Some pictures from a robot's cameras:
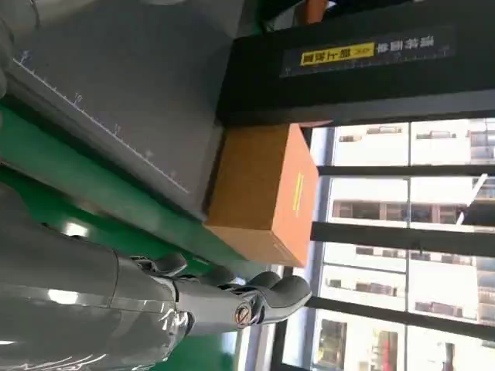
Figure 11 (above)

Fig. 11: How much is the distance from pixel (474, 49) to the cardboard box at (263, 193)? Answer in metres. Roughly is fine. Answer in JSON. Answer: {"value_m": 0.30}
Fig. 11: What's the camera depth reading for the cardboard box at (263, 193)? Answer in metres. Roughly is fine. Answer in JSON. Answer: {"value_m": 0.49}
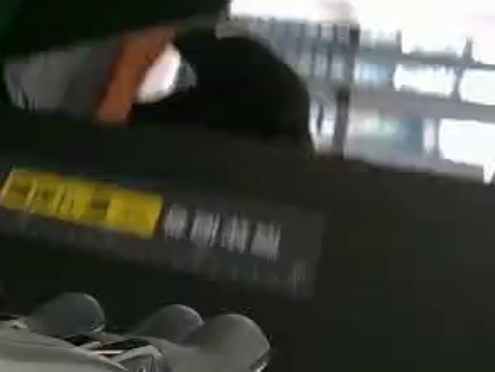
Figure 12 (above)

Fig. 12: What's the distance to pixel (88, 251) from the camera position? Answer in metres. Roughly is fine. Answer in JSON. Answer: {"value_m": 0.38}
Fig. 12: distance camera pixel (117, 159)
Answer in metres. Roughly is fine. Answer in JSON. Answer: {"value_m": 0.42}
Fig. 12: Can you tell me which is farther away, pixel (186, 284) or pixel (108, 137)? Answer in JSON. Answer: {"value": "pixel (108, 137)"}
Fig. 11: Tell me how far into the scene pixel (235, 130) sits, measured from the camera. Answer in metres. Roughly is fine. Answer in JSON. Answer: {"value_m": 0.53}
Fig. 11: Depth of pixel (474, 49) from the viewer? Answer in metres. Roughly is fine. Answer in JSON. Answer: {"value_m": 0.38}
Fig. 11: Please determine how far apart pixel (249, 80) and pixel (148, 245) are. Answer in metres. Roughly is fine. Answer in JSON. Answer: {"value_m": 0.28}
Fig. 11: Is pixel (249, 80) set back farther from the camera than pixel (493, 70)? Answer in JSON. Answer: {"value": true}
